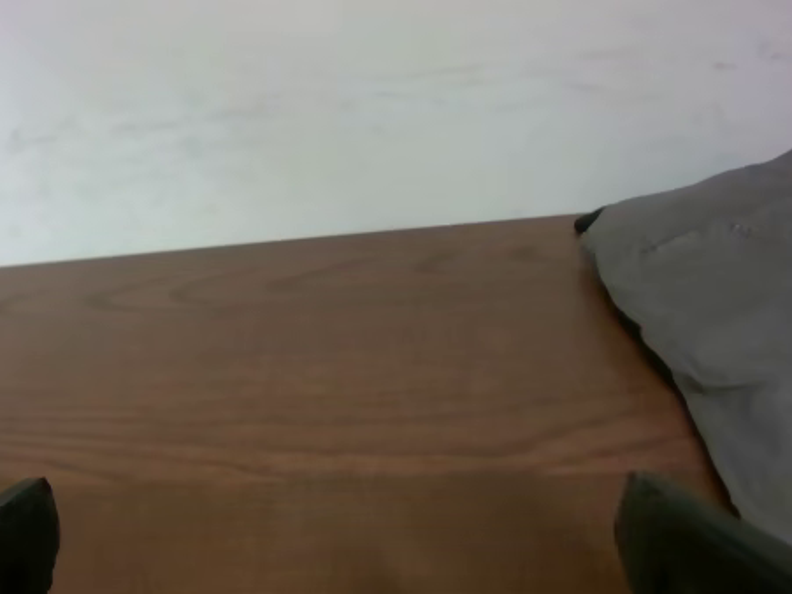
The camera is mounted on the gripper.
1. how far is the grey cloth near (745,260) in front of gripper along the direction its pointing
about 0.282 m
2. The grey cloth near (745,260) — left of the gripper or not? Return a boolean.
false
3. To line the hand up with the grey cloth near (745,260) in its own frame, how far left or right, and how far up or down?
0.270 m right; 0.051 m down
